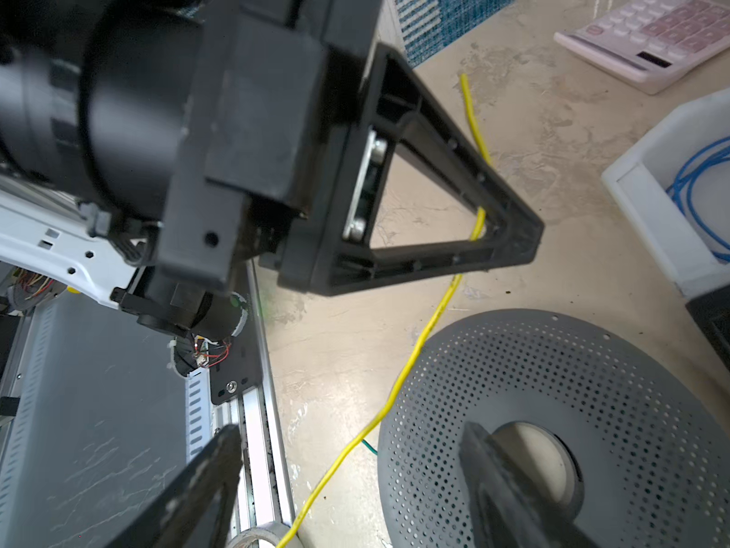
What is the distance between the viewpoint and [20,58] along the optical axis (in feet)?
0.209

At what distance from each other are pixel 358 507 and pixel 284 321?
0.672ft

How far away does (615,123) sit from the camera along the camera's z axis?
0.339 metres

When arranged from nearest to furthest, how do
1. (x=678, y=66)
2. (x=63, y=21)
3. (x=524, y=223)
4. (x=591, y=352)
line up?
1. (x=63, y=21)
2. (x=524, y=223)
3. (x=591, y=352)
4. (x=678, y=66)

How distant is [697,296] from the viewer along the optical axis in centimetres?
22.9

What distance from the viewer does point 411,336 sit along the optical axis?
32.6 cm

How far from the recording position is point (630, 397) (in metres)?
0.194

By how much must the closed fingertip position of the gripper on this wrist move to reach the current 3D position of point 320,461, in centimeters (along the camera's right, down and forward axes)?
(-4.0, 12.6, 21.4)

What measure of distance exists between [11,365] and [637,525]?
93.8 cm

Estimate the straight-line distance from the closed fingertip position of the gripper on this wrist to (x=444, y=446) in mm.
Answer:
150

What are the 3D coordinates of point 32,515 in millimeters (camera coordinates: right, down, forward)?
(-462, 314, 410)

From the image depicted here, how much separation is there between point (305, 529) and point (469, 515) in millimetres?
276

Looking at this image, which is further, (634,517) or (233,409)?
(233,409)

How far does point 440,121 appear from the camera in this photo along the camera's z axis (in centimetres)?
8.8

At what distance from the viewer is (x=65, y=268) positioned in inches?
10.06

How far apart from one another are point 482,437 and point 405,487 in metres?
0.161

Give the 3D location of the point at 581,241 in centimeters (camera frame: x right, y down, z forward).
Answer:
(20.6, -2.9, 30.3)

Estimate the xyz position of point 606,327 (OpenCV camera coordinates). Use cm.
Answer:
(20.2, 4.2, 26.9)

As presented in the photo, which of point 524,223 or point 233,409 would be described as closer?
point 524,223

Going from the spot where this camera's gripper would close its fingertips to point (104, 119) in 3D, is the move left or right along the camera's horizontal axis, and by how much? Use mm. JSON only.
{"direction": "left", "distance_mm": 54}

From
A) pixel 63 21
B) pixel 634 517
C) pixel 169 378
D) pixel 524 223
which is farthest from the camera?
pixel 169 378

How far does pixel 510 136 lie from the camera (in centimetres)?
38.0

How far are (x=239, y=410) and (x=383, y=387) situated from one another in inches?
7.27

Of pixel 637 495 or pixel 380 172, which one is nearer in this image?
pixel 380 172

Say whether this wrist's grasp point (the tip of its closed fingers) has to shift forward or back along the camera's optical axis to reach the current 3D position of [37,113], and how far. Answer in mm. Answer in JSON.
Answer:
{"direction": "back", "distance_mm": 29}

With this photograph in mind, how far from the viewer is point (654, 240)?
25.0cm

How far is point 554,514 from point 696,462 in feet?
0.611
